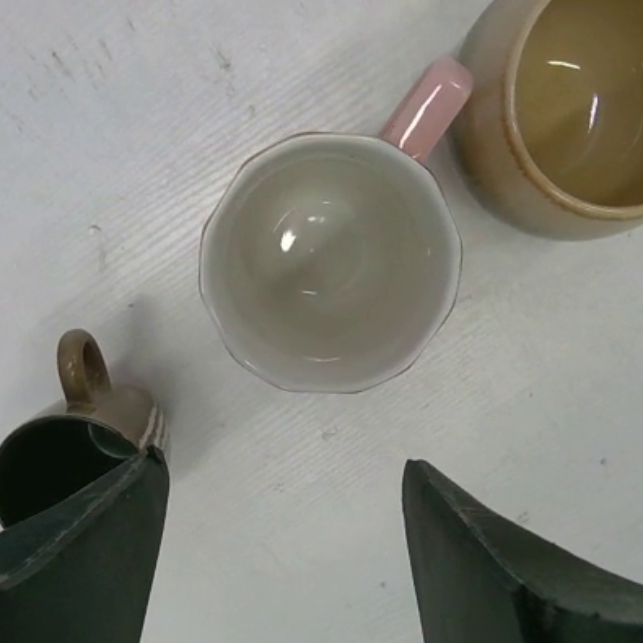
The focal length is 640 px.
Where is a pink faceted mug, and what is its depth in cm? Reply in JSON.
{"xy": [332, 244], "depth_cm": 30.9}
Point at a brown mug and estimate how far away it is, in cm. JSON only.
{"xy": [104, 424], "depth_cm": 24.4}
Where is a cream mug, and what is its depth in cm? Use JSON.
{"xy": [608, 109], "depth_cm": 28.4}
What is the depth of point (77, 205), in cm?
30.3
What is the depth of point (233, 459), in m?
0.341
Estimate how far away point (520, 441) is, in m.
0.340
